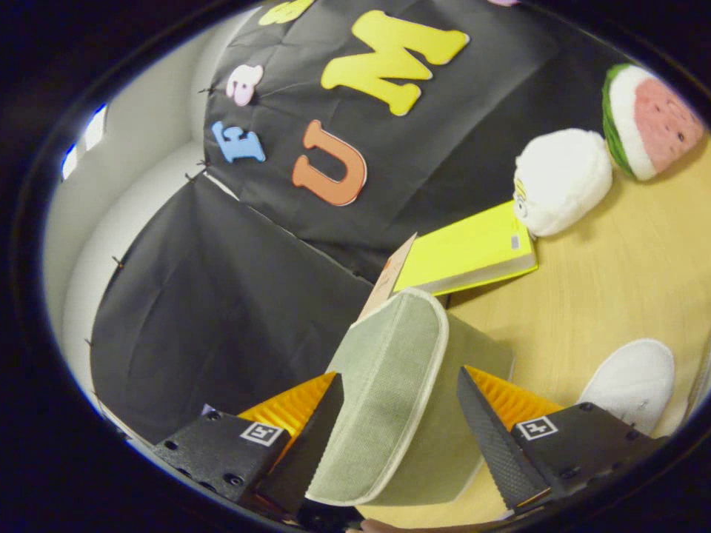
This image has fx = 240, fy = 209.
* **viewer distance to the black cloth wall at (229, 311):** 36.7 in
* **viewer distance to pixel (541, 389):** 6.2 in
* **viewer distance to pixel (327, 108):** 22.1 in
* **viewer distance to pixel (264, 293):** 38.5 in
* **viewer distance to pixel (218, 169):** 38.5 in
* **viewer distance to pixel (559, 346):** 6.7 in
